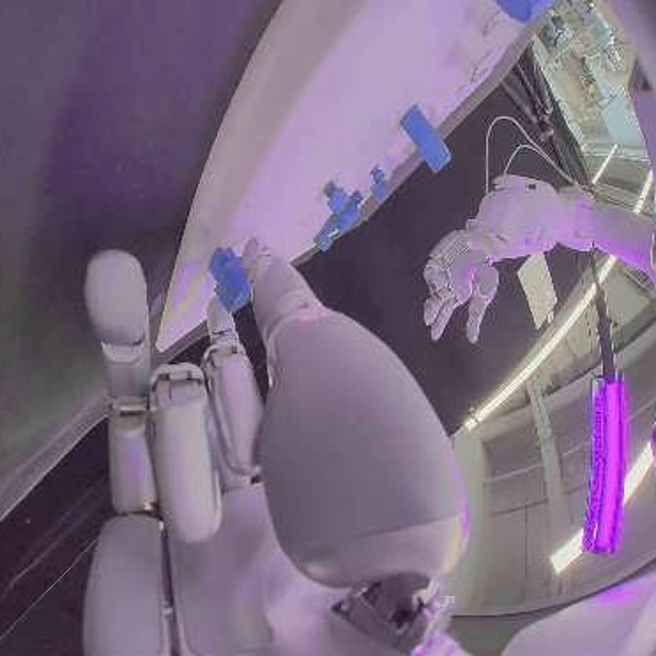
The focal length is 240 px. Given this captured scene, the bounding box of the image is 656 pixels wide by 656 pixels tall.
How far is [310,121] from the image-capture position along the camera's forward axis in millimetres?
70

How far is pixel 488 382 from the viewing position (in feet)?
3.797

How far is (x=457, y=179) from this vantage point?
2.434 ft

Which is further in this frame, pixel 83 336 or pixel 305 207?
pixel 305 207

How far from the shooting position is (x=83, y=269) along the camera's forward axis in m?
0.054

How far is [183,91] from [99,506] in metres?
0.765

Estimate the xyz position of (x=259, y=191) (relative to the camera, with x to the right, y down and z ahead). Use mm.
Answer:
(-26, -43, 85)

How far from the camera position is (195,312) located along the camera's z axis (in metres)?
0.165

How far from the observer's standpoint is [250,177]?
73 millimetres

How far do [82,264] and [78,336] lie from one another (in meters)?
0.041

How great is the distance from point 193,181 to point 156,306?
7.4 centimetres

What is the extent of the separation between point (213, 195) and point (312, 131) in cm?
4.1

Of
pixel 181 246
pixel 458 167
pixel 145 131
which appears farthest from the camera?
pixel 458 167

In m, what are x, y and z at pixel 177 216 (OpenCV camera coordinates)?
(-0.059, -0.037, 0.080)

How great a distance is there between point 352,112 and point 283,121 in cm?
3.9

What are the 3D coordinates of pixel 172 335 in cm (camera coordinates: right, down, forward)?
(-11.9, 0.4, 15.8)

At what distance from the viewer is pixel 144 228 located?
68 millimetres

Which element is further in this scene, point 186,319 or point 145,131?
point 186,319

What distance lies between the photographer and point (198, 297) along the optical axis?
147 mm

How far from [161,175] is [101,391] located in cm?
15.3

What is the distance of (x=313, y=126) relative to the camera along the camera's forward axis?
74mm

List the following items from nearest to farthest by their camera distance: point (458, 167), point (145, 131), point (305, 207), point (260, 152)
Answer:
1. point (145, 131)
2. point (260, 152)
3. point (305, 207)
4. point (458, 167)
